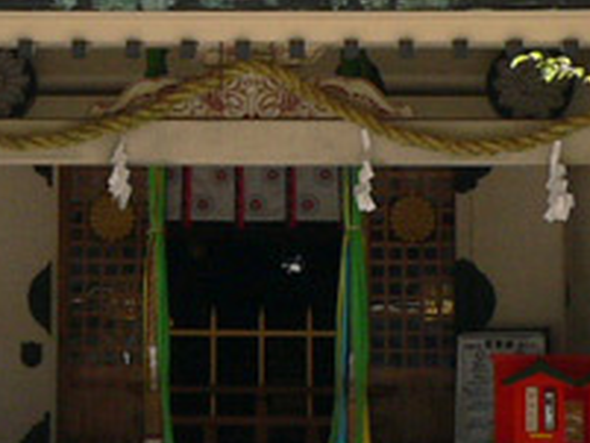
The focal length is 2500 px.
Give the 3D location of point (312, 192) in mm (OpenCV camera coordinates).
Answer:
(108, -187, 15978)

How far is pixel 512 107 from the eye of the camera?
15446 mm

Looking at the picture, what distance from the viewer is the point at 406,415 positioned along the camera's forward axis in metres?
16.6

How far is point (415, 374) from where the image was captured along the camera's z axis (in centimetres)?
1656

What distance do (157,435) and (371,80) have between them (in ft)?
8.41

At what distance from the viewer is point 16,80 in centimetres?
1525

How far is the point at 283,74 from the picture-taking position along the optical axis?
14.3 meters

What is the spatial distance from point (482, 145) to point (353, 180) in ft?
3.44

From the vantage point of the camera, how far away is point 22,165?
16.3m

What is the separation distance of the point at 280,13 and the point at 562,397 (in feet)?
10.1

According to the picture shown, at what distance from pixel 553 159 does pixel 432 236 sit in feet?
7.73

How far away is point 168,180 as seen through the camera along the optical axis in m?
15.8

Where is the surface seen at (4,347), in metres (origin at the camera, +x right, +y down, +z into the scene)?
(-1.93, 0.84, 16.49)

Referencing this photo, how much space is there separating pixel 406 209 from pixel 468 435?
159 cm

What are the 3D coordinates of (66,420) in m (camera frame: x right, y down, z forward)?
(-1.52, 1.33, 16.57)

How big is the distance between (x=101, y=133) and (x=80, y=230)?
2.34 metres

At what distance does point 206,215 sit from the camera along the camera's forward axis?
52.0ft

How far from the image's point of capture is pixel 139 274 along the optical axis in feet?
54.6
